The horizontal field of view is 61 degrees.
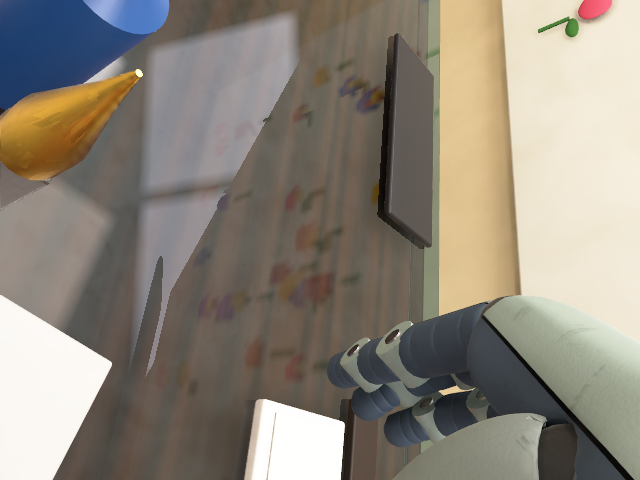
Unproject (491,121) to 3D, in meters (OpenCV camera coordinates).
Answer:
(0.639, -0.442, 2.026)

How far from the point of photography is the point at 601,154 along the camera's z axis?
1.648 metres

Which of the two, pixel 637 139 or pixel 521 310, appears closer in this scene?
pixel 521 310

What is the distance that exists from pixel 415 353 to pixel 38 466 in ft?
1.048

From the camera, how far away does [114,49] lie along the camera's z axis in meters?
0.328

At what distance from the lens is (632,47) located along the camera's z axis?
1727mm

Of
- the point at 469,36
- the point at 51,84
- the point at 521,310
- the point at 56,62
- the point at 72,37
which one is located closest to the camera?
the point at 521,310

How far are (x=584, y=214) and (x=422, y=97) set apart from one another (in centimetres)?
90.0

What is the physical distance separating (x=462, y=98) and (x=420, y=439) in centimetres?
215.2

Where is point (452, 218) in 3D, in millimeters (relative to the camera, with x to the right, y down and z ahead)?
(478, -78, 1960)

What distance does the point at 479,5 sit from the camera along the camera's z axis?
231.8cm

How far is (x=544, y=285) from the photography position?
1.595 m

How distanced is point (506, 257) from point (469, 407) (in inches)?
66.99

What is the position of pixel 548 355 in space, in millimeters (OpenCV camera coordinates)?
(37, 19, 88)

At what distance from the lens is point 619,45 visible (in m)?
1.759

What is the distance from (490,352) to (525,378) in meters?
0.012

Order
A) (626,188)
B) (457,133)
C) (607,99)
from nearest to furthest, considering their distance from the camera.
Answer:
(626,188) → (607,99) → (457,133)

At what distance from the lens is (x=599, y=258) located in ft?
5.009

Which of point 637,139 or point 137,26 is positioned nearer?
point 137,26

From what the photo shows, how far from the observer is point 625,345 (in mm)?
85

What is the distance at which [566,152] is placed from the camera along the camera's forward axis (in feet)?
5.656

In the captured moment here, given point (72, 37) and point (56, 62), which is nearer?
point (72, 37)

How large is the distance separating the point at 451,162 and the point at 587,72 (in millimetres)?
536
